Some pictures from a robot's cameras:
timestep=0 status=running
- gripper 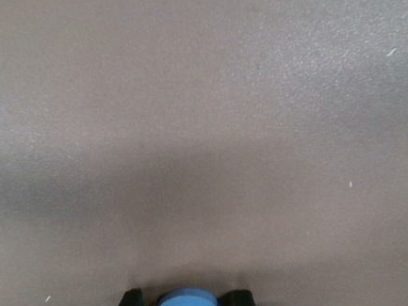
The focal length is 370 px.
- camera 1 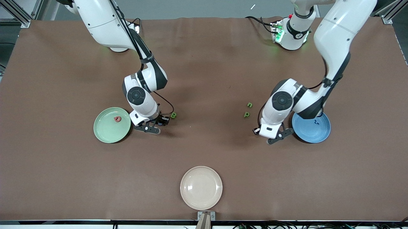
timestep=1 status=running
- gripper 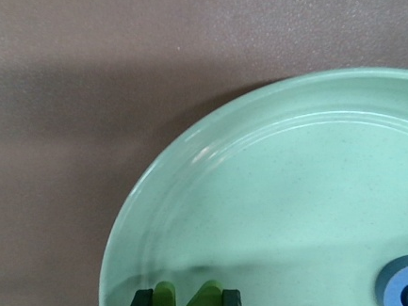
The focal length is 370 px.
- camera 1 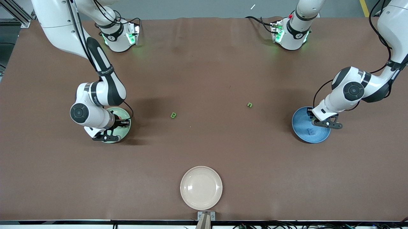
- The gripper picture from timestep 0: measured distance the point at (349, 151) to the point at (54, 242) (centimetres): 13
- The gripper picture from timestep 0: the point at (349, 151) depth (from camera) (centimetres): 14
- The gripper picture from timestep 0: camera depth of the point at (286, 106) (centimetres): 14
